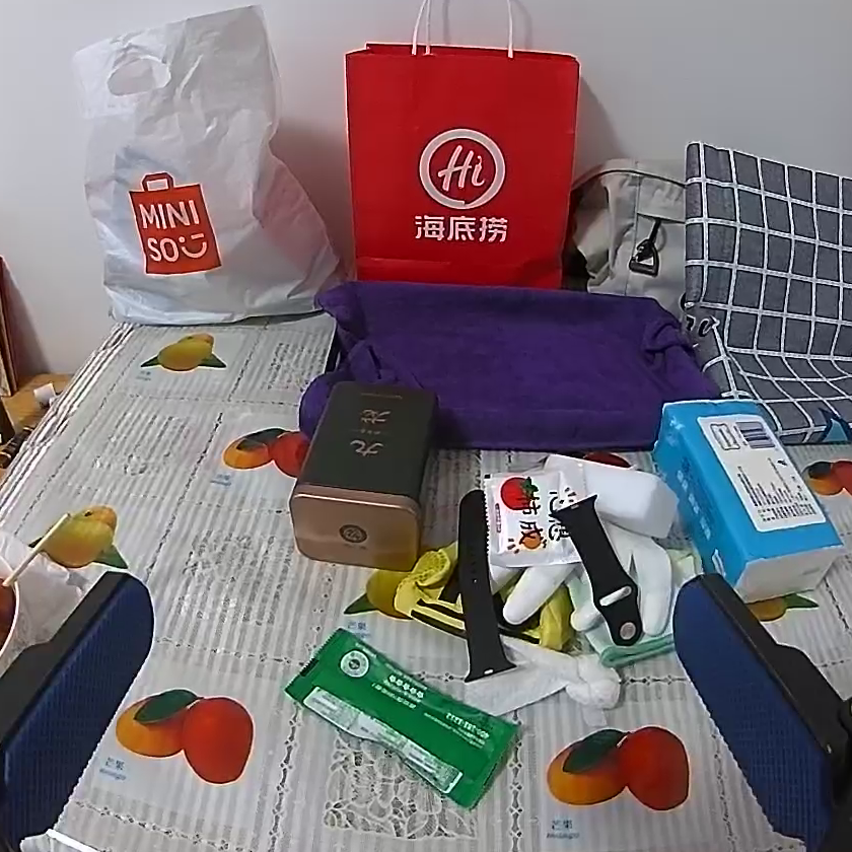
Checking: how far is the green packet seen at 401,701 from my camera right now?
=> 323 millimeters.
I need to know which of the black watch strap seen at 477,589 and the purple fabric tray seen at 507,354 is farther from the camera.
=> The purple fabric tray.
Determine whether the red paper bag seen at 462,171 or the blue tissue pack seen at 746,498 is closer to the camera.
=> The blue tissue pack.
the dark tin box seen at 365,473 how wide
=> 76 millimeters.
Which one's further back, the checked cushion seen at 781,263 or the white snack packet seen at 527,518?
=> The checked cushion.
